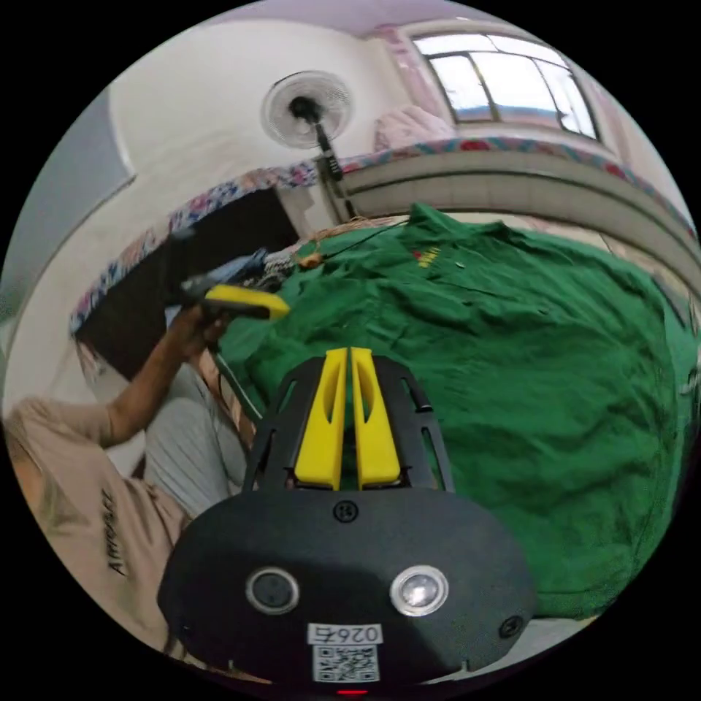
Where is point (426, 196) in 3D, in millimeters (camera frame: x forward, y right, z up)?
(1480, 681, 1446)

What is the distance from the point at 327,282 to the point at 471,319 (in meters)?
0.456

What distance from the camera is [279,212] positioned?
1549 mm

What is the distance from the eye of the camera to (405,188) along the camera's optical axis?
1522 millimetres

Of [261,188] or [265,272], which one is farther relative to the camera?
[261,188]

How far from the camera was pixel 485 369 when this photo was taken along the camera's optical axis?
0.349m

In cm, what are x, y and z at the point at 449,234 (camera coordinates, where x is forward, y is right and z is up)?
(65.7, 37.5, 46.1)

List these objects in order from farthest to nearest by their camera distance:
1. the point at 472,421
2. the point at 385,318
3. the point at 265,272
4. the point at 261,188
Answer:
1. the point at 261,188
2. the point at 265,272
3. the point at 385,318
4. the point at 472,421

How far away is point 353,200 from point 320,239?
0.994 metres

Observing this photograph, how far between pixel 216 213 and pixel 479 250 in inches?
69.85

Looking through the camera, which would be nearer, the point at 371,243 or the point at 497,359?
the point at 497,359

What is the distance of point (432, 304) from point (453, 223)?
1.600ft

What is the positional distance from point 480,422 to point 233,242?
1889 mm

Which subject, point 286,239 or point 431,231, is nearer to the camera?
point 431,231

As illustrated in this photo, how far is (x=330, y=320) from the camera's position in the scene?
1.861ft

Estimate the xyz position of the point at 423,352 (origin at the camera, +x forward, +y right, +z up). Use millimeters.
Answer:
(429, 157, 5)

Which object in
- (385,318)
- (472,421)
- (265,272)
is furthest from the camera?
(265,272)

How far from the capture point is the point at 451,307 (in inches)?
18.54

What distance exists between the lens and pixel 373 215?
1.890 meters

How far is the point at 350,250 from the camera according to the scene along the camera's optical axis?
39.87 inches

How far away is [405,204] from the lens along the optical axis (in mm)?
1644

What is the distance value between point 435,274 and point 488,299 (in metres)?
0.194

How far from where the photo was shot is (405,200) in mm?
1609
